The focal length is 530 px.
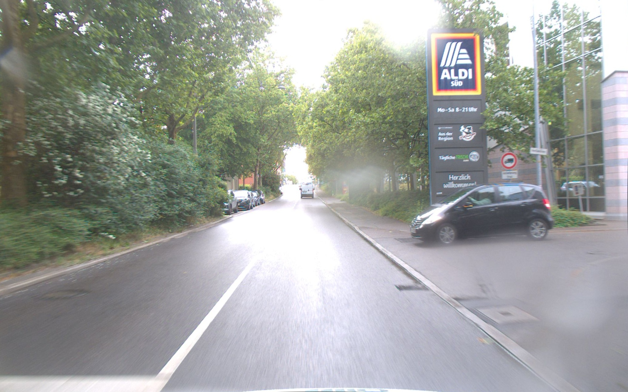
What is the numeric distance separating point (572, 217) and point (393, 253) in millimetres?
8758

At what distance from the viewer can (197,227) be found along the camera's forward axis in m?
22.0

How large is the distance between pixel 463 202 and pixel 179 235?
9872 mm

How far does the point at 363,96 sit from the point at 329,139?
1485cm

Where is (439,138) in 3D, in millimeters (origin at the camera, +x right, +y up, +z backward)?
(4828, 2107, -21238)

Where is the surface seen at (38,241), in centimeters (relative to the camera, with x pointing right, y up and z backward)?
(-530, -88, -996)

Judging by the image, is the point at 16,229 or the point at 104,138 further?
the point at 104,138

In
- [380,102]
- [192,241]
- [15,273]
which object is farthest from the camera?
[380,102]

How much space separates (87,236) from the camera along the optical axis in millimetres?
11642

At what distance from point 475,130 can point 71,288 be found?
16960 mm

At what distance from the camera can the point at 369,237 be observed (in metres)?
17.8

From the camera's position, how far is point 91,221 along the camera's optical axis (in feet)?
40.7

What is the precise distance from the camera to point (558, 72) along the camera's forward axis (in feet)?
73.5

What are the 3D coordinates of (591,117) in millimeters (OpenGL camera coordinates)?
(11554, 3047, -22420)

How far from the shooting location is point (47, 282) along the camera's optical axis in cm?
894

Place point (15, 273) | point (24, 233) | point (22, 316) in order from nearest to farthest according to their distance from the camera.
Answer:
point (22, 316) → point (15, 273) → point (24, 233)

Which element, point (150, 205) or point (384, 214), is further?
point (384, 214)

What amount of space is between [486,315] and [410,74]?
54.1ft

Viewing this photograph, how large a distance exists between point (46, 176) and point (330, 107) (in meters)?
19.8

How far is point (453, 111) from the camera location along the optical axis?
69.9 feet

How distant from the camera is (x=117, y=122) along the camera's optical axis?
12.2m

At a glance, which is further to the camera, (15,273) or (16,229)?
(16,229)

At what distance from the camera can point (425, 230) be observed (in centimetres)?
1415
